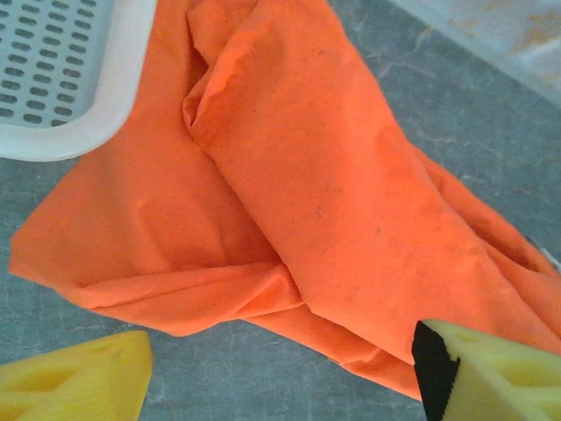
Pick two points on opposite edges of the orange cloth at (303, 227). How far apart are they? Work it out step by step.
Real size ≈ 20.9 cm
Endpoints: (277, 331), (351, 46)
Size in pixels = √((351 - 277)² + (331 - 46)²) = 294 px
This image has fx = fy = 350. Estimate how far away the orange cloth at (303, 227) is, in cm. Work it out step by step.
Distance from the camera = focal length · real size / size in pixels = 350 · 20.9 / 294 = 24.9 cm
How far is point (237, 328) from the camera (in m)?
0.257
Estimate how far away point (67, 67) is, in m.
0.236
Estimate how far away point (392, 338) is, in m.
0.247
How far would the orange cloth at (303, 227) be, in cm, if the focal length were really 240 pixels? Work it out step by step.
Distance from the camera = focal length · real size / size in pixels = 240 · 20.9 / 294 = 17.1 cm
